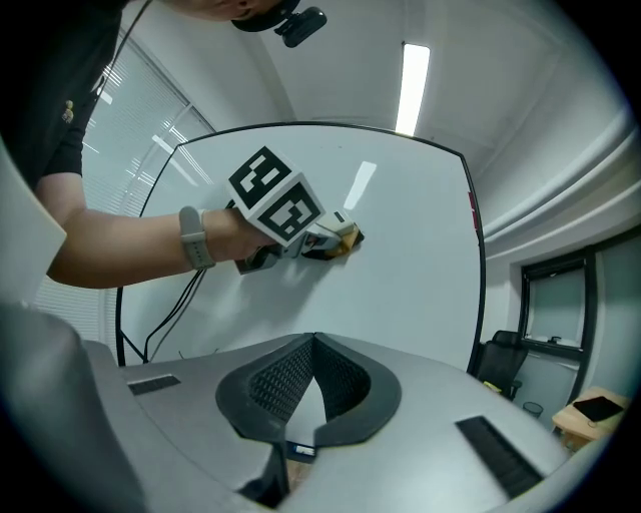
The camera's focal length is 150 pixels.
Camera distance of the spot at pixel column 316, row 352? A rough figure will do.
10 centimetres
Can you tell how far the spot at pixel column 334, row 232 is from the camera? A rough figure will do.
26 centimetres
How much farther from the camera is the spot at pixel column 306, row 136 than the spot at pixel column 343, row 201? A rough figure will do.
6 centimetres
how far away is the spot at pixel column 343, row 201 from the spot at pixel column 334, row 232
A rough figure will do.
10 centimetres
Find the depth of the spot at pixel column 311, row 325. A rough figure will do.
27 centimetres
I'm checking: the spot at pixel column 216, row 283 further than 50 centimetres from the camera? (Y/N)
N
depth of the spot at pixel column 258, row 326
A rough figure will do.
28 centimetres
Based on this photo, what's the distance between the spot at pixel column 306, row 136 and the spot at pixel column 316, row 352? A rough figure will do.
50 centimetres
